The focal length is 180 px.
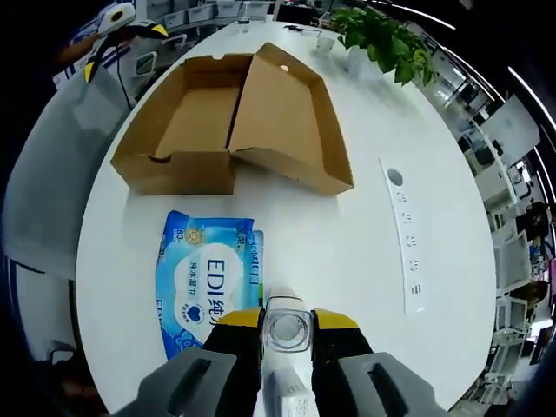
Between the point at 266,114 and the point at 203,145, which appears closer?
the point at 266,114

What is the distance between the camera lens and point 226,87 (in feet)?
1.030

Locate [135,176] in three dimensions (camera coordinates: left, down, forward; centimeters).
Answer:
(18.7, -5.8, 16.5)

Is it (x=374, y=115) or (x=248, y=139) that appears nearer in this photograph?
(x=248, y=139)

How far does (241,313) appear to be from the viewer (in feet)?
0.306

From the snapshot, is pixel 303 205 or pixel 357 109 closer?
pixel 303 205

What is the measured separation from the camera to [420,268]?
257 mm

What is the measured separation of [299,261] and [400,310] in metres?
0.188

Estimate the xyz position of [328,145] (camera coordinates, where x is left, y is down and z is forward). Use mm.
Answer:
(-68, -124, 269)

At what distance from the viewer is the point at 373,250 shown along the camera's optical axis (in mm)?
250

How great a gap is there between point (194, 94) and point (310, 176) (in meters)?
0.343

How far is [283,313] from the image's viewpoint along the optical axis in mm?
98

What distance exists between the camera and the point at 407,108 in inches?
18.19

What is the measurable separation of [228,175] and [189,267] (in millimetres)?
106

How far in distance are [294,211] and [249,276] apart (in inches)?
4.31

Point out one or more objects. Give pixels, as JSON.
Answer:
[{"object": "small clear-capped bottle", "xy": [287, 330]}]

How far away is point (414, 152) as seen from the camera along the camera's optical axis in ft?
1.187

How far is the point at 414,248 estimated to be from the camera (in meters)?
0.267
